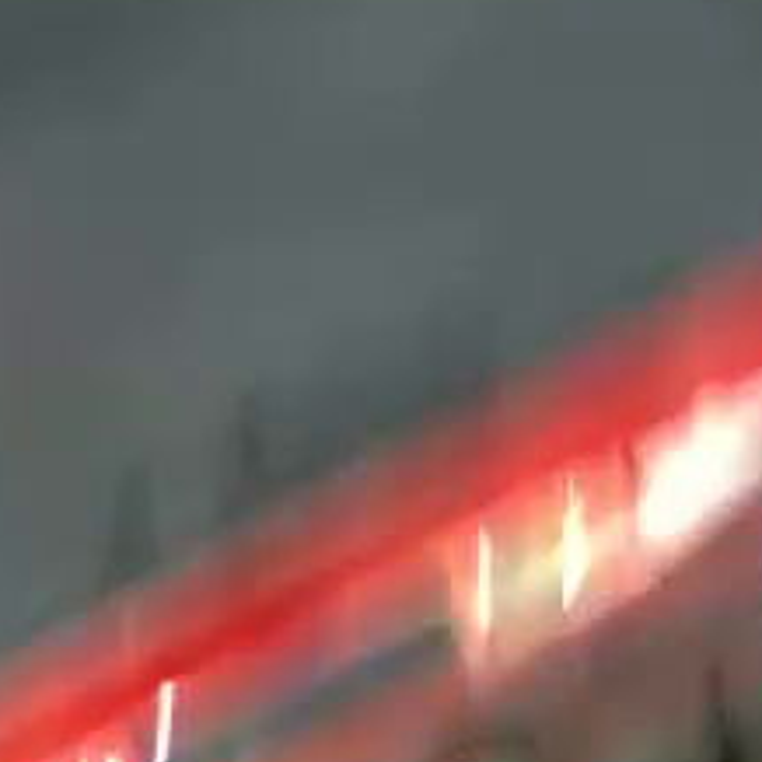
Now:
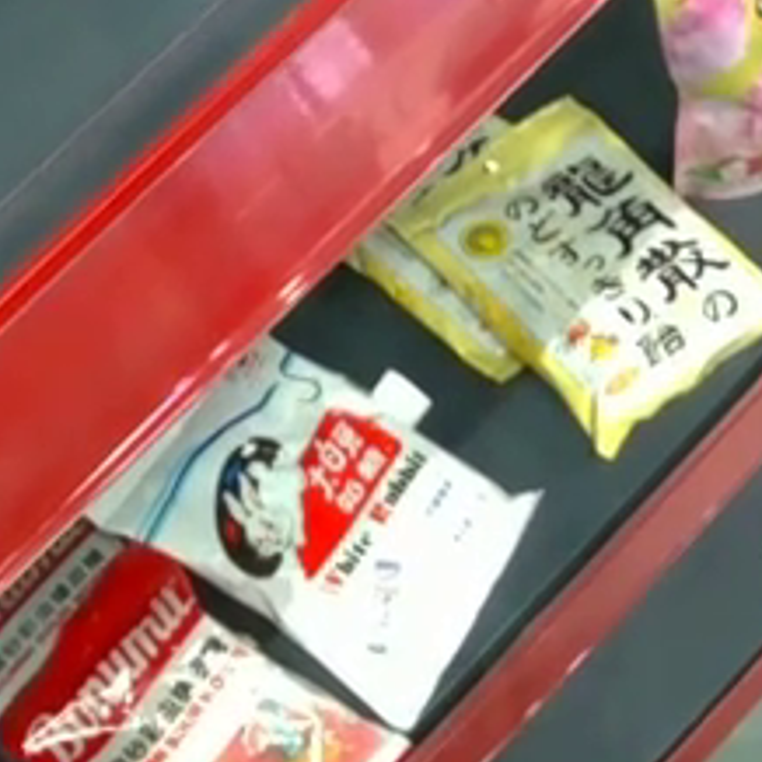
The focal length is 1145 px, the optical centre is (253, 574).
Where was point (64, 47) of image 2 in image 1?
out of view
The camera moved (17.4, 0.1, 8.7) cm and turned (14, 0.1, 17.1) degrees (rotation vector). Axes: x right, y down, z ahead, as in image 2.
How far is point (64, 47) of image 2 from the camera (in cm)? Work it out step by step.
In image 1: out of view, so can't triangulate
Depth by eye ≈ 20.8 cm
